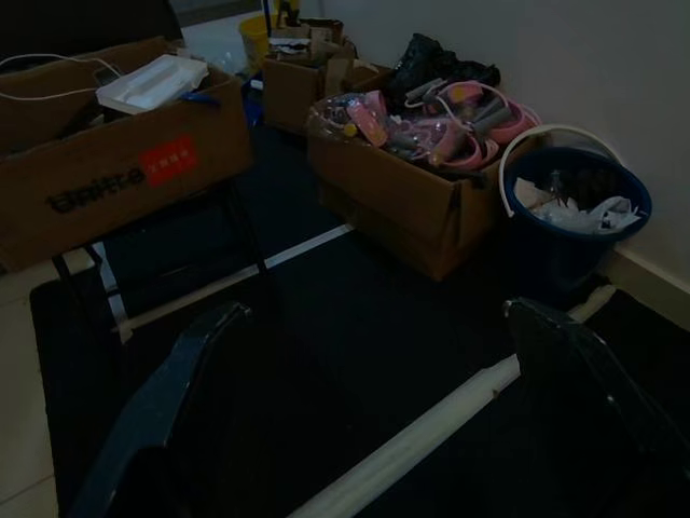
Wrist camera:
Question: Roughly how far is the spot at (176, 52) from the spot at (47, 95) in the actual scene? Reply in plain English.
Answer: It comes to 26.2 cm.

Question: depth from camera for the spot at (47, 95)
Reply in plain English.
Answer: It's roughly 85.4 cm from the lens.

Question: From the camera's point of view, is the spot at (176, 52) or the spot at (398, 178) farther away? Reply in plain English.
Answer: It's the spot at (398, 178).

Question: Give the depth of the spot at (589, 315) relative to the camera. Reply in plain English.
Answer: About 101.2 cm from the camera.

